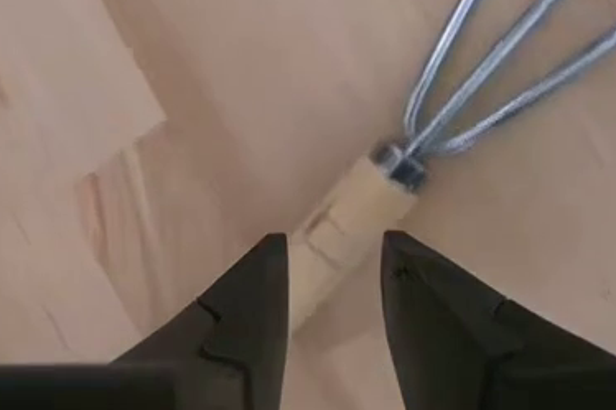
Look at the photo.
* **the handle at column 331, row 234 from gripper fingertips (metres):** 0.015
